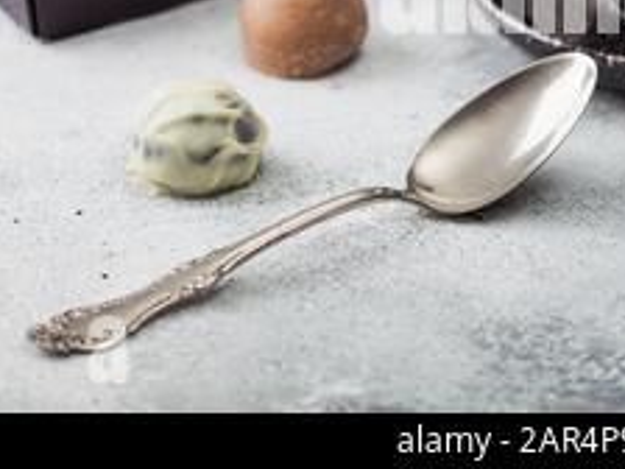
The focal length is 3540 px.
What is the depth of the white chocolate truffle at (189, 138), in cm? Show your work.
Edge pixels: (131, 143), (267, 142)
Physical size across the line of sight ≈ 3.2 cm
Apparent size = √((267 - 131)² + (143 - 142)²) = 136 px
Depth = focal length · physical size / apparent size = 3540 · 3.2 / 136 = 83.3 cm
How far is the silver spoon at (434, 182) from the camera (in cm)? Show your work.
Edge pixels: (48, 353), (596, 63)
Physical size across the line of sight ≈ 14.6 cm
Apparent size = √((596 - 48)² + (353 - 63)²) = 620 px
Depth = focal length · physical size / apparent size = 3540 · 14.6 / 620 = 83.4 cm
